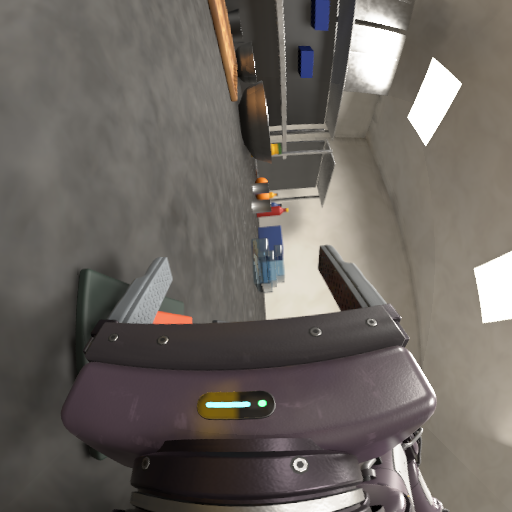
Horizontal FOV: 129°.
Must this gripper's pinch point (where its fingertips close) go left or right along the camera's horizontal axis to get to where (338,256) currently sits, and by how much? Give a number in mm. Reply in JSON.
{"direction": "right", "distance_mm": 63}

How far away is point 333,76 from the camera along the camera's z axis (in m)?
1.81

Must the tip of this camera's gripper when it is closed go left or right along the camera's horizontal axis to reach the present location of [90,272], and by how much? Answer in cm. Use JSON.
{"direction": "left", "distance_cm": 8.8}

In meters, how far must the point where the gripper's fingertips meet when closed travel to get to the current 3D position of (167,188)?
0.15

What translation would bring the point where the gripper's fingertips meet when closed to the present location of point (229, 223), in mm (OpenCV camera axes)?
(-66, -97, 471)

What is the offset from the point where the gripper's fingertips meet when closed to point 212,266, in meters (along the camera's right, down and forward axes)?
(-0.072, 0.014, 0.257)

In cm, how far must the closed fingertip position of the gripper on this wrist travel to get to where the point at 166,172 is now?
16.3

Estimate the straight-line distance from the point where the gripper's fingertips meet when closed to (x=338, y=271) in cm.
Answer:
6.8

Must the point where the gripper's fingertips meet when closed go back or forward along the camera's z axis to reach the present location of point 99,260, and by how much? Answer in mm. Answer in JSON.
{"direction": "back", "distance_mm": 35}

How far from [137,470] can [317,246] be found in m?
3.20

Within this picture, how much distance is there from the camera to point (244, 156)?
4.230ft

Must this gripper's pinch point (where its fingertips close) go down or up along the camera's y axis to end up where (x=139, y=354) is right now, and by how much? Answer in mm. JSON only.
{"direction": "down", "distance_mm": 27}

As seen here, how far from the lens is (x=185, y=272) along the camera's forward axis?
28.6cm

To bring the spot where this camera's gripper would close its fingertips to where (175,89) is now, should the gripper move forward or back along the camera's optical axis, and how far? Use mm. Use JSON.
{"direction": "forward", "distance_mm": 93}

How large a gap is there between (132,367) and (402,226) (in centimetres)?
370.9

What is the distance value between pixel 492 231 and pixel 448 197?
2.373 ft

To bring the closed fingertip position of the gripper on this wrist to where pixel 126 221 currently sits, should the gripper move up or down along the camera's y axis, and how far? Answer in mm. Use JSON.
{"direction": "up", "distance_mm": 33}

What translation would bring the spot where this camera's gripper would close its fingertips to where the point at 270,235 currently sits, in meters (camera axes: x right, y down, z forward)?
(0.131, -0.177, 1.739)

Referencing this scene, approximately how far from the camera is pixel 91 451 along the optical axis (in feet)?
0.24

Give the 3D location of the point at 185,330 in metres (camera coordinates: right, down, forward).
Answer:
(-0.024, 0.026, 0.073)
